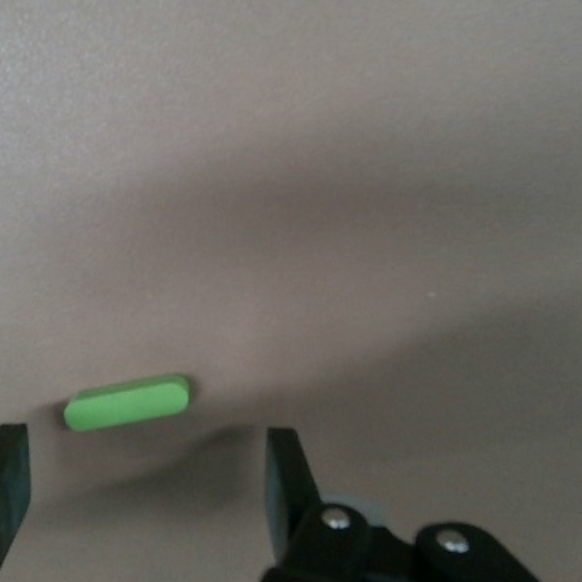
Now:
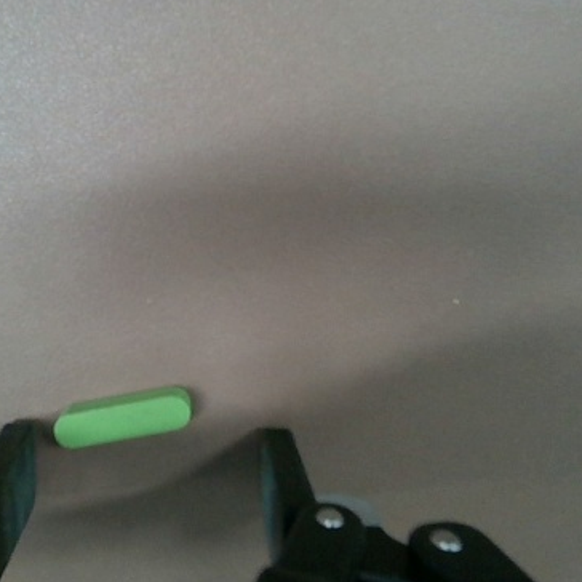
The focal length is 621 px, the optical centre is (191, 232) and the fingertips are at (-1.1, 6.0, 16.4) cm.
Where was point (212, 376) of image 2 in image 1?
[209, 364]
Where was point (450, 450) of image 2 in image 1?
[441, 427]
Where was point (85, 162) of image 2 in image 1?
[90, 170]
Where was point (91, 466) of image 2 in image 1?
[100, 446]
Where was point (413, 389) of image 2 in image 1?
[401, 373]
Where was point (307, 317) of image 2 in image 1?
[297, 309]
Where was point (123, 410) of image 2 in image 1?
[128, 396]
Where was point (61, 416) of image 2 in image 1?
[71, 402]
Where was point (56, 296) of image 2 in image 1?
[65, 292]
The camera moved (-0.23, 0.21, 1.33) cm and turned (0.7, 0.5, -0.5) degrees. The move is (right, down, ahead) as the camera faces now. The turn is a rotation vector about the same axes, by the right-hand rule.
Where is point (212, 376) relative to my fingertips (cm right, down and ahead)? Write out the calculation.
Match in image 1: (209, 364)
Lens distortion: small
Without the rotation = (209, 364) rotated by (-0.7, -0.5, 0.5) degrees = (202, 372)
Shift in x = 202 - 212 = -10 px
Pixels from centre = 202 - 191 = 11 px
Depth = (focal length * move right - pixels from centre * move ahead) / shift = (621 * (-0.23) - 11 * 1.33) / (-10) = (-142.83 - 14.63) / (-10) = -157.46 / (-10) = 15.7 cm
Right of the camera = (x - centre x) * depth / focal length = (212 - 191) * 15.7 / 621 = 0.5 cm
Down from the camera = (y - centre y) * depth / focal length = (376 - 232) * 15.7 / 621 = 3.6 cm
Offset = (right, down, depth) - fingertips = (0.5, 3.6, 15.7) - (-1.1, 6.0, 16.4) = (1.6, -2.4, -0.7) cm
Is that point where the fingertips would close? no
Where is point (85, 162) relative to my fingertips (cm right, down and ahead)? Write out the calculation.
Match in image 1: (90, 170)
Lens distortion: small
Without the rotation = (90, 170) rotated by (-0.7, -0.5, 0.5) degrees = (85, 177)
Shift in y = 177 - 162 = 15 px
Pixels from centre = 177 - 232 = -55 px
Depth = (focal length * move down - pixels from centre * move ahead) / shift = (621 * 0.21 - (-55) * 1.33) / 15 = (130.41 - (-73.15)) / 15 = 203.56 / 15 = 13.6 cm
Right of the camera = (x - centre x) * depth / focal length = (85 - 191) * 13.6 / 621 = -2.3 cm
Down from the camera = (y - centre y) * depth / focal length = (162 - 232) * 13.6 / 621 = -1.5 cm
Offset = (right, down, depth) - fingertips = (-2.3, -1.5, 13.6) - (-1.1, 6.0, 16.4) = (-1.2, -7.5, -2.8) cm
Is that point where the fingertips would close? no
